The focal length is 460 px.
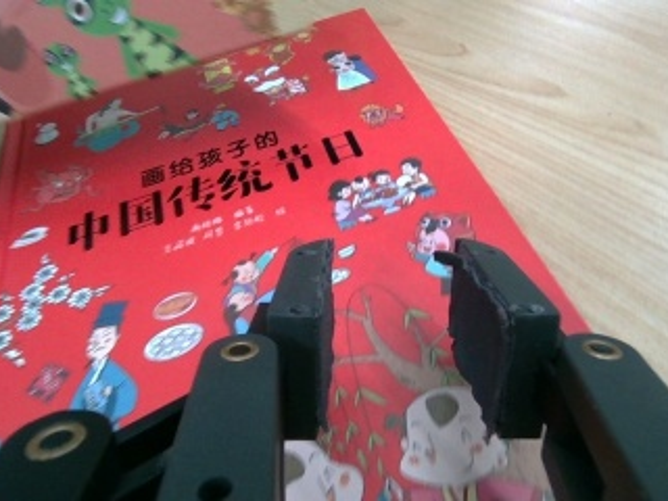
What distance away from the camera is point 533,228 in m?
0.150

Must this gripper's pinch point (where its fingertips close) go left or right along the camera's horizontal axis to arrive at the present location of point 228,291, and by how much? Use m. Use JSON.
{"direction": "left", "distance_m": 0.047}

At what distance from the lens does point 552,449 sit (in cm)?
6.6

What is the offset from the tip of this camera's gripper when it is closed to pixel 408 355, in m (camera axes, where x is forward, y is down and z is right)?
(0.009, 0.022, 0.006)

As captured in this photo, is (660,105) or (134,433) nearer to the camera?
(134,433)

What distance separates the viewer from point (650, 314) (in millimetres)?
128

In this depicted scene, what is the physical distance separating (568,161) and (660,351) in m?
0.075

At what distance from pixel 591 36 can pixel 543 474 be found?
19.5cm

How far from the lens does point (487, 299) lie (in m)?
0.076

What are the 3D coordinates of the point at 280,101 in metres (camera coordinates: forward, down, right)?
(0.190, -0.062, -0.022)

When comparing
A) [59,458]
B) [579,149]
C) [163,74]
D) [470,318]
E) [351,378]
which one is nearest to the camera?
[59,458]

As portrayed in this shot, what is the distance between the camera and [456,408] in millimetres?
112

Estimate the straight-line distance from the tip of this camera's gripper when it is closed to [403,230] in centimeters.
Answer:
3.6

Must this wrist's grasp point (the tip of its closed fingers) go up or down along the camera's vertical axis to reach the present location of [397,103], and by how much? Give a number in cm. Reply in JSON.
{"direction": "up", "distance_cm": 6.5}

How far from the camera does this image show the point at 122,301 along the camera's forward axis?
5.74 inches

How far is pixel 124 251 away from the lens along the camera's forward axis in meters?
0.157

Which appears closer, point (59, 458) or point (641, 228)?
point (59, 458)

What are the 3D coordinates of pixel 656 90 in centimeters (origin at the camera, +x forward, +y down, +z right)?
(17.7, -6.5, 13.1)

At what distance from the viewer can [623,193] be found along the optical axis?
0.153 meters

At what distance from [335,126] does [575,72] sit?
109mm

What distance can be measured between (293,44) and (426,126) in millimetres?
85

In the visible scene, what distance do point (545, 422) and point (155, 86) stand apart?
0.208m

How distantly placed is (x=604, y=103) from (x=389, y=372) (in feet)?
0.475

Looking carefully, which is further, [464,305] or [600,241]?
[600,241]

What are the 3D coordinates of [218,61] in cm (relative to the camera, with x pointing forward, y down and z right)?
(21.4, -8.9, -5.4)

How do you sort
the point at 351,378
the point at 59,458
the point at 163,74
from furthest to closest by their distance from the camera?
the point at 163,74, the point at 351,378, the point at 59,458

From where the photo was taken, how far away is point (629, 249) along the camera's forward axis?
0.140 meters
